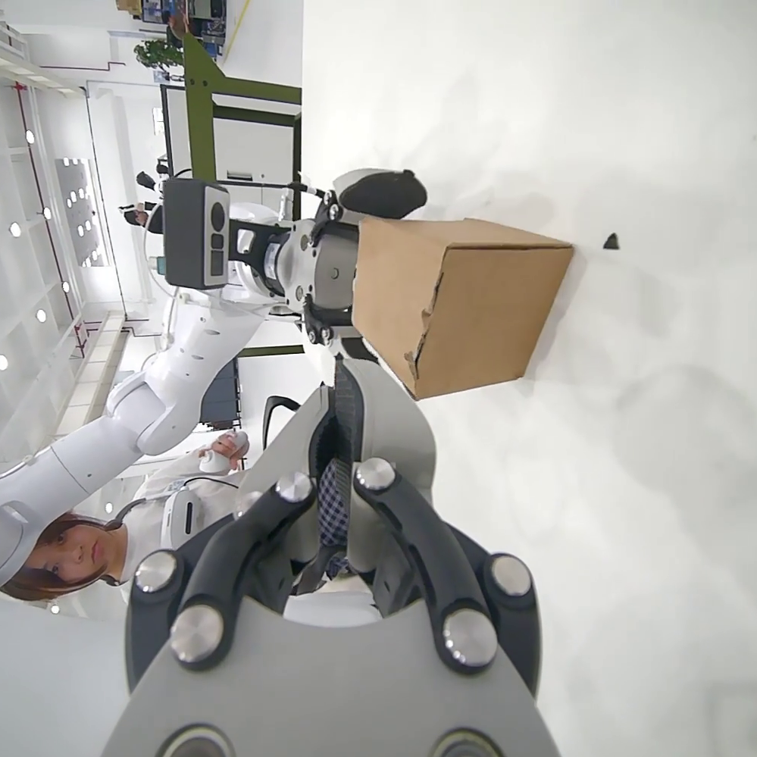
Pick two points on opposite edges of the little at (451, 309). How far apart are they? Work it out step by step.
Actual size ≈ 11.3 cm
Edges: (353, 299), (546, 320)
Size in pixels = sqrt((546 - 353)^2 + (320 - 299)^2) = 194 px
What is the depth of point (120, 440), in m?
0.471
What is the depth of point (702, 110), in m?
0.117
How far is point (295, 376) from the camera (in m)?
3.381
